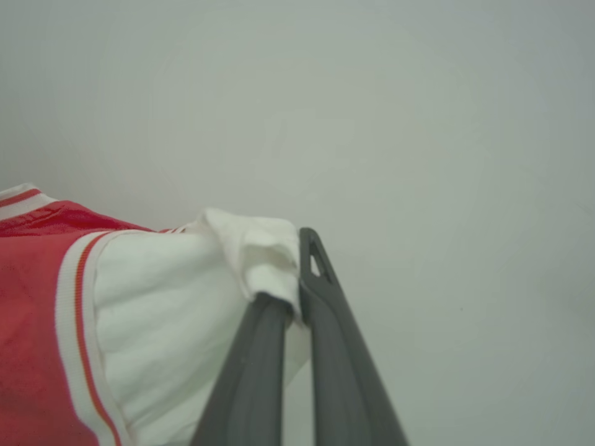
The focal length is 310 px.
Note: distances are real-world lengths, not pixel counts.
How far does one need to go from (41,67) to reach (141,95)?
4.44 inches

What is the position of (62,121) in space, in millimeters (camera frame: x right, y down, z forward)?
(-262, -114, 325)

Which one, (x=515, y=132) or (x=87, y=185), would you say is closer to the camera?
(x=515, y=132)

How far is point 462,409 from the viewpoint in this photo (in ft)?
1.187

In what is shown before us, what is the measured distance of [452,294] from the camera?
341mm

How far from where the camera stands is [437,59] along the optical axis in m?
0.289

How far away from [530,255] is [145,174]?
1.425 ft

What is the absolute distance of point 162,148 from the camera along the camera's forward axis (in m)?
0.333

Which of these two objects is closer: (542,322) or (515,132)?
(515,132)

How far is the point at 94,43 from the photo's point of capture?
303 mm

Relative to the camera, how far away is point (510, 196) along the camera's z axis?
30.6cm

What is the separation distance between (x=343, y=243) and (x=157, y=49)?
29.0cm

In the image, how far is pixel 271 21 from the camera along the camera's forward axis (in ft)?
0.978

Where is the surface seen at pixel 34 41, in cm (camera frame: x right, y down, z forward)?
(-27.9, -19.2, 30.0)

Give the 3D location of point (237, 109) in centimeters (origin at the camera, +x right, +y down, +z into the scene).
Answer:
(-6.5, -12.3, 32.3)

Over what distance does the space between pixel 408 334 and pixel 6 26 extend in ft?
1.850

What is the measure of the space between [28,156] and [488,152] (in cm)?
50.9

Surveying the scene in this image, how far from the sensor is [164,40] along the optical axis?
1.000 ft

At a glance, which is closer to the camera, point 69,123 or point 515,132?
point 515,132

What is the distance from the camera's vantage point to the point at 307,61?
305 mm

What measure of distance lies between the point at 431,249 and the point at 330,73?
0.716 ft
